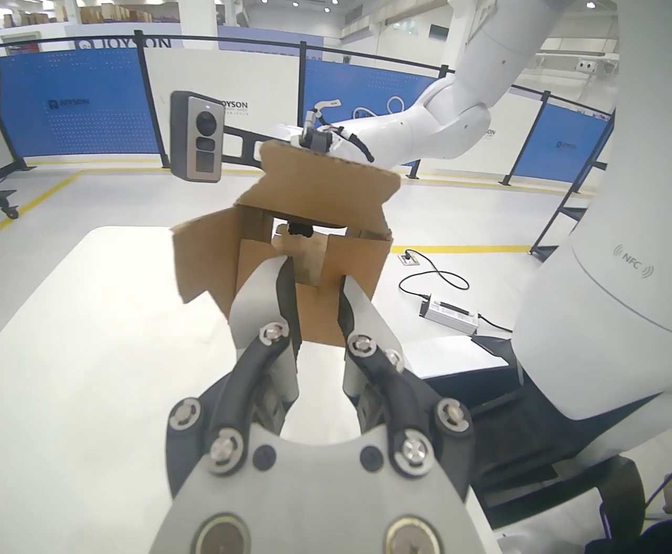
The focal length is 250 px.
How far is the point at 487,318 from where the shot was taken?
1.35 m

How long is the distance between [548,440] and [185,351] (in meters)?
0.75

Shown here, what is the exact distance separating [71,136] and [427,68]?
12.153ft

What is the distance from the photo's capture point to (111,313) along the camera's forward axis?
37.9 cm

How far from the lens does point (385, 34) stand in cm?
393.8

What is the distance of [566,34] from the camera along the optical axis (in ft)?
10.81

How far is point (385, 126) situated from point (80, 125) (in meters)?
3.37

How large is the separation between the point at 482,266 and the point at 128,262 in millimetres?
1989

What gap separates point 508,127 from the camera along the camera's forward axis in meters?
2.89

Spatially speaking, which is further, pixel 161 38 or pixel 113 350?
pixel 161 38

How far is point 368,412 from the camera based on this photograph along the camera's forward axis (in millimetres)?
82

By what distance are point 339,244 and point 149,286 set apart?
43.8cm

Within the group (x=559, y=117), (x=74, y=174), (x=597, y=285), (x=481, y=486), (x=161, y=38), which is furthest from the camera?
(x=559, y=117)

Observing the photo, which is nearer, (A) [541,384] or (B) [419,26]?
(A) [541,384]

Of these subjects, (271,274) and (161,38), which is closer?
(271,274)

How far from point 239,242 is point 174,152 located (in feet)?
0.45

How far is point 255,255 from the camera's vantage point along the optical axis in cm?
13.6

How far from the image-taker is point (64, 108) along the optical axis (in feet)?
7.01

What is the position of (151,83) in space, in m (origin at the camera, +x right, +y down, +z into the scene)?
(-1.562, -1.831, 2.165)

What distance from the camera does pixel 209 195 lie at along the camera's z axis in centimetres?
221.8

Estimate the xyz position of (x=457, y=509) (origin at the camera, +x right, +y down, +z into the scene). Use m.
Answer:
(0.028, 0.047, 0.048)

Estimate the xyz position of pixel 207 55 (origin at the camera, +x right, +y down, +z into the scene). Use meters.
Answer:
(-1.012, -2.014, 2.101)

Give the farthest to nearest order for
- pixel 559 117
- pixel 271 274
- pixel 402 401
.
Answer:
pixel 559 117 > pixel 271 274 > pixel 402 401
